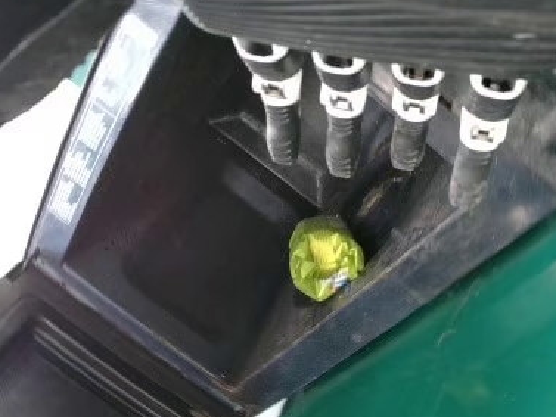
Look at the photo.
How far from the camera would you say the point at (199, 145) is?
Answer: 0.621 metres or so.
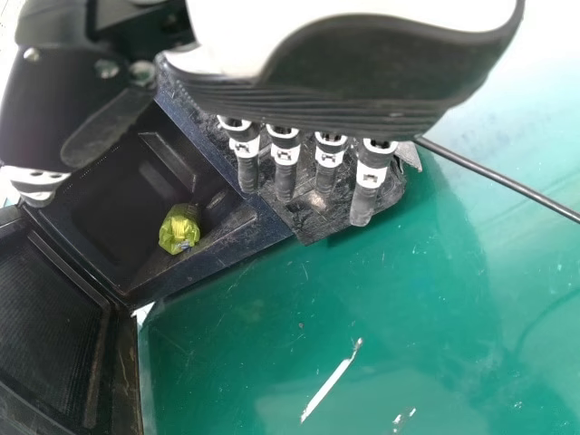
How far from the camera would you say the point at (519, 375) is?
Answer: 0.126 metres or so.
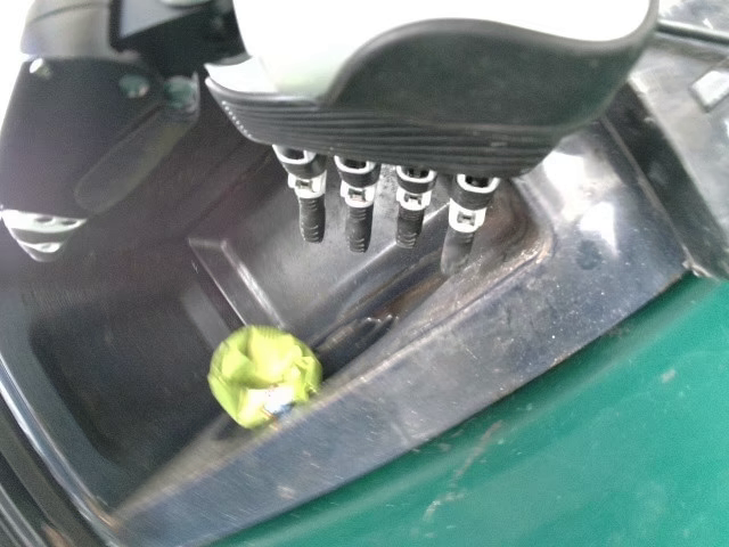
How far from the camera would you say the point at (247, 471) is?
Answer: 0.171 metres or so.
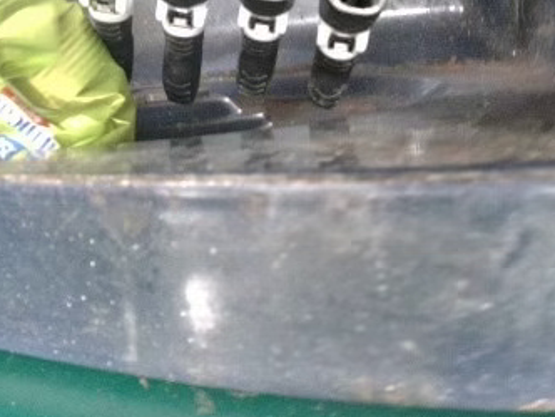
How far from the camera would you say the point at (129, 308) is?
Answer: 0.102 metres or so.
